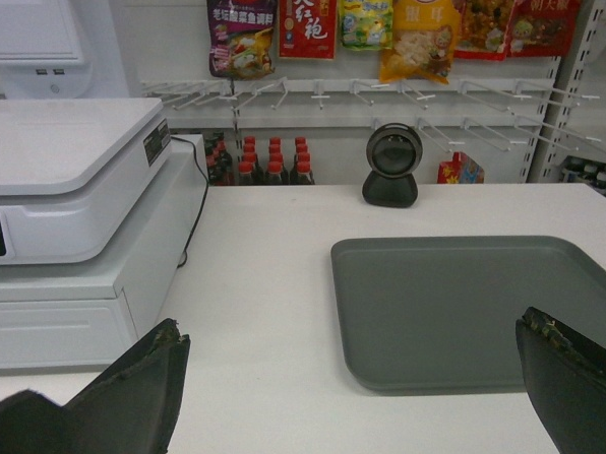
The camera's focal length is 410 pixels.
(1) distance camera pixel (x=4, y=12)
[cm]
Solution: 53.7 centimetres
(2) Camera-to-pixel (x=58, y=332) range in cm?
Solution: 35.8 centimetres
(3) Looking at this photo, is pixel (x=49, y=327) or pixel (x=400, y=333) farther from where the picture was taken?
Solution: pixel (x=400, y=333)
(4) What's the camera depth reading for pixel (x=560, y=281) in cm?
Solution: 50.6 centimetres
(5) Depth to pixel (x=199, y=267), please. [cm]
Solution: 54.4 centimetres
